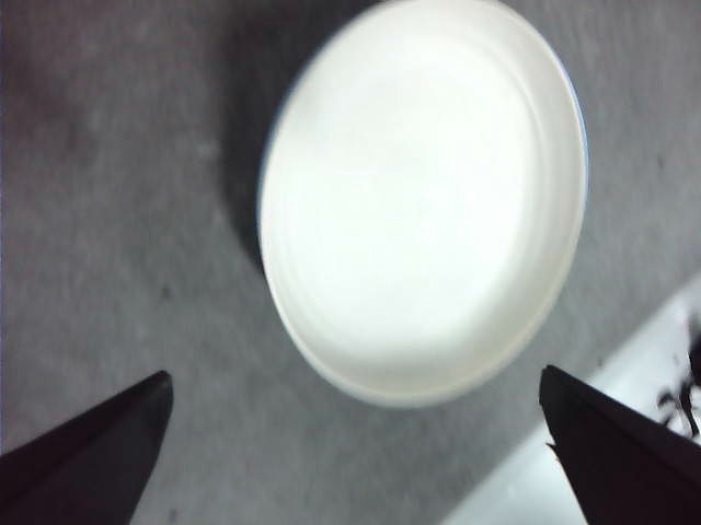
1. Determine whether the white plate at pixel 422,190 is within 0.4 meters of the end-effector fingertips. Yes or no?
Yes.
